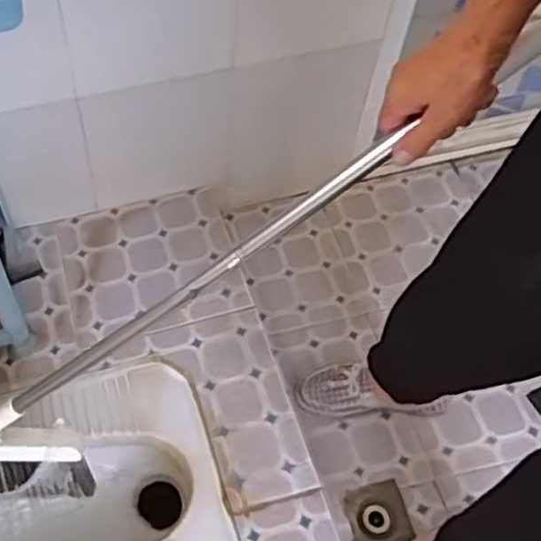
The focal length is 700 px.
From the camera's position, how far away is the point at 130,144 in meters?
1.151

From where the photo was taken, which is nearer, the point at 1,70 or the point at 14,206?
the point at 1,70

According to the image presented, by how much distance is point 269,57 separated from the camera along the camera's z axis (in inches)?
43.16

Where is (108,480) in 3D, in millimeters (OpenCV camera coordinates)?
(-266, 339, 1144)

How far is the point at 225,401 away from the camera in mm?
1107

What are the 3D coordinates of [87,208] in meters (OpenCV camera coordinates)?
(-0.336, -0.114, 1.248)

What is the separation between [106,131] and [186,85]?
152 millimetres

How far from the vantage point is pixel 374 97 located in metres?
1.260

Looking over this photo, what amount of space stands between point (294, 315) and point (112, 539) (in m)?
0.488

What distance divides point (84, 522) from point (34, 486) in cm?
31.6

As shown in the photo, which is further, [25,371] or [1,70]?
[25,371]

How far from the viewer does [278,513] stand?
1.033 metres

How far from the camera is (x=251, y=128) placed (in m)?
1.222

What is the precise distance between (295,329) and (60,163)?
513mm

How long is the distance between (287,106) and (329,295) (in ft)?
1.192

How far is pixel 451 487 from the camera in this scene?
3.891 feet

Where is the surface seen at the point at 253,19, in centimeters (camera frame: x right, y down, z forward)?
(-2.5, -37.6, 102.1)

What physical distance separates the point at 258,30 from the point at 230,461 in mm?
646

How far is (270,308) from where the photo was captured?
1.309 meters

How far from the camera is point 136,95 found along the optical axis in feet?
3.491
